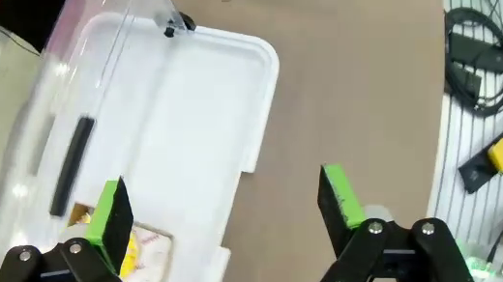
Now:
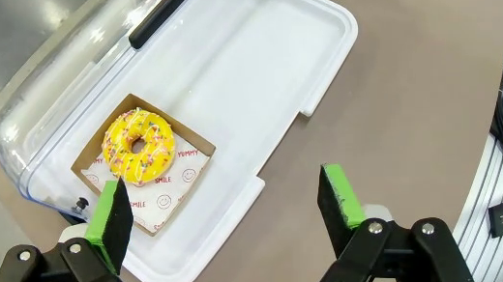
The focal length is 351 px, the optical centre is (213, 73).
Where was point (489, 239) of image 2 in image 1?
[466, 195]
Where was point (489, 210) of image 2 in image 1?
[460, 169]
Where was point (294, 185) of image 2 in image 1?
[258, 239]
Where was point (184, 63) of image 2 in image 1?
[115, 149]
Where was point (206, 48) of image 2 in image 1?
[130, 126]
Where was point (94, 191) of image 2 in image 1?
out of view
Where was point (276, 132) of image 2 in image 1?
[225, 197]
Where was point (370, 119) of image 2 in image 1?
[315, 149]
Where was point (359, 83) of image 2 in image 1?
[294, 115]
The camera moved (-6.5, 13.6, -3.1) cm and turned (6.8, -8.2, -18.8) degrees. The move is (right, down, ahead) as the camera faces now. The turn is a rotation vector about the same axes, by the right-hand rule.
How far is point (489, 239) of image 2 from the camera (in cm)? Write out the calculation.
Same point in image 1: (466, 195)
Lens distortion: too large to triangulate
Estimated depth: about 43.1 cm
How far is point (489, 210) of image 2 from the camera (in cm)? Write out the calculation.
Same point in image 1: (460, 169)
Lens distortion: too large to triangulate
Estimated depth: about 45.7 cm
